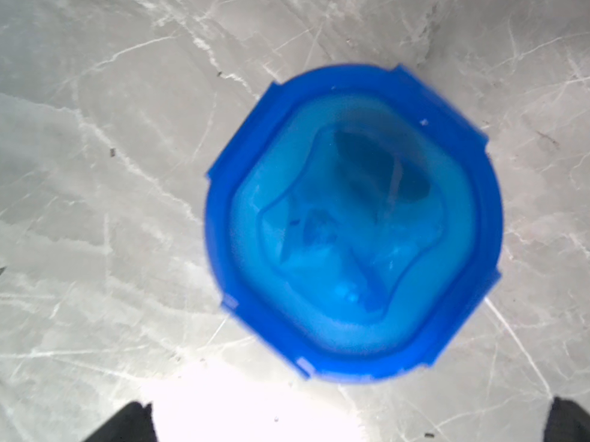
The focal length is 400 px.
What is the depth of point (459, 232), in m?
0.12
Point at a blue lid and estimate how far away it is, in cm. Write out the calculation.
Pixel: (355, 197)
Edges: (261, 336), (448, 104)
Size in the image = sqrt((448 - 261)^2 + (336 - 104)^2) = 298 px
Actual size ≈ 8.2 cm
Depth = focal length * actual size / size in the image = 400 * 8.2 / 298 = 11.0 cm
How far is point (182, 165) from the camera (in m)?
0.27
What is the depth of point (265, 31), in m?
0.26
